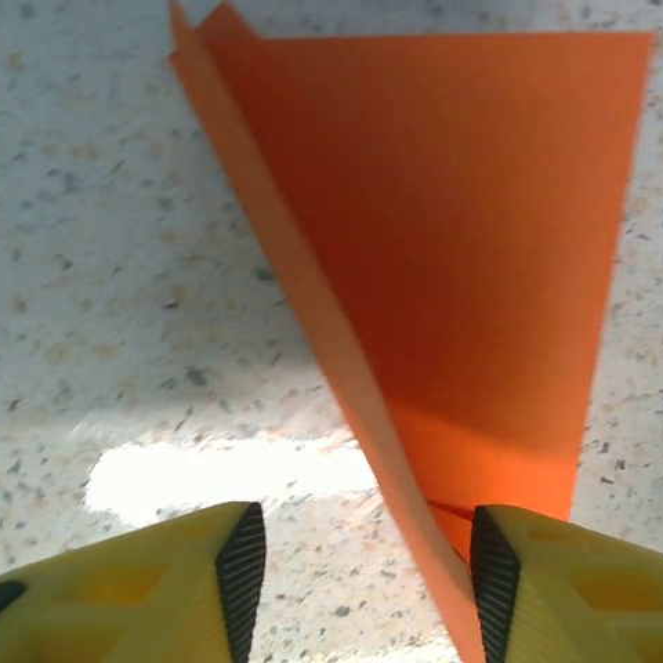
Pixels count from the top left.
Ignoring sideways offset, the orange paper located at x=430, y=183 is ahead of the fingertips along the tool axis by 5 centimeters.
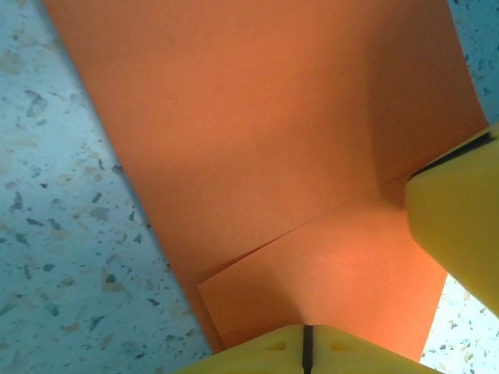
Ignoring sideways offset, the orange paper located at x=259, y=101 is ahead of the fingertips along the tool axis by 2 centimeters.
